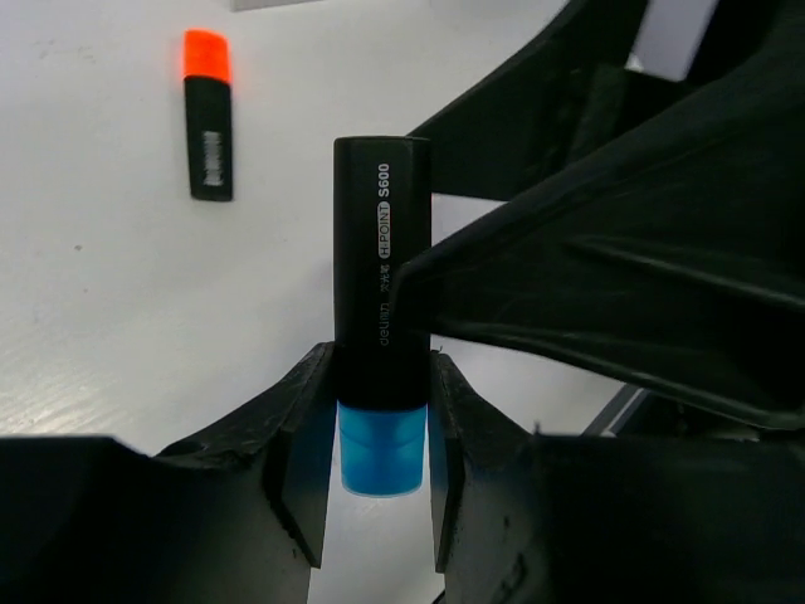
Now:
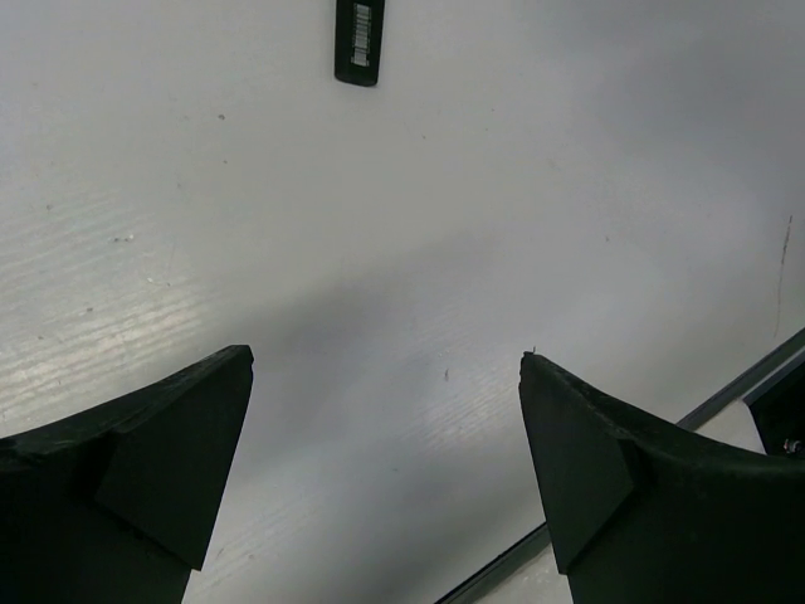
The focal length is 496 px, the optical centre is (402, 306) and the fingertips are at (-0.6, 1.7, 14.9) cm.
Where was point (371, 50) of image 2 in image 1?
[224, 169]
